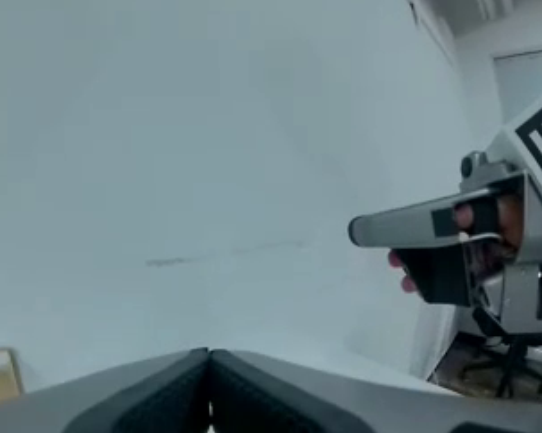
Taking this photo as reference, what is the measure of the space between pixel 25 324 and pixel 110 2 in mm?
430

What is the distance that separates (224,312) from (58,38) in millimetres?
454

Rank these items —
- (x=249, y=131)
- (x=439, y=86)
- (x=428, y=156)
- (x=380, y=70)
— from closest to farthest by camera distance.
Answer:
(x=249, y=131), (x=380, y=70), (x=428, y=156), (x=439, y=86)

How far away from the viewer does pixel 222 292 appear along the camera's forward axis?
410mm

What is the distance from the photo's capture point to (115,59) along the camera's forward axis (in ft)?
0.902

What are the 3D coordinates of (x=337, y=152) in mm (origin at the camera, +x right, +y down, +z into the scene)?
(151, -142, 610)

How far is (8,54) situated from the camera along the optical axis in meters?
0.183

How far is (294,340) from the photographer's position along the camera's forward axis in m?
0.540

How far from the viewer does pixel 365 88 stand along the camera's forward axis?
712mm

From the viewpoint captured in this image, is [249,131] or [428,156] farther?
[428,156]

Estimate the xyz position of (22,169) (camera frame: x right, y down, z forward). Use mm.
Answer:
(-266, -53, 212)

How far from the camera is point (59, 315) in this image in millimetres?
247

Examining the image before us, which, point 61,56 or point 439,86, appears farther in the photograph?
point 439,86

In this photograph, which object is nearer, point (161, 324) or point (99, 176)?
point (99, 176)

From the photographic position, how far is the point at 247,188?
17.10 inches

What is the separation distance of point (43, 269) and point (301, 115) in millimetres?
501

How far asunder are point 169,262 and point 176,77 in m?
0.262

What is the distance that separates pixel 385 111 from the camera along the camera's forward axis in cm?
80.1

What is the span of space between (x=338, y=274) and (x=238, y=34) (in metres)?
0.539

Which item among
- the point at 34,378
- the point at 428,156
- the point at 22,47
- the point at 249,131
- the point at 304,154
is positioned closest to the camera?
the point at 22,47

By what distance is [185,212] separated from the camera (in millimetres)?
359

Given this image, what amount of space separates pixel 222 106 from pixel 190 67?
0.077 meters

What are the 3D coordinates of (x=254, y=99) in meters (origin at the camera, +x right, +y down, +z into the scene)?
(-0.022, -0.199, 0.437)
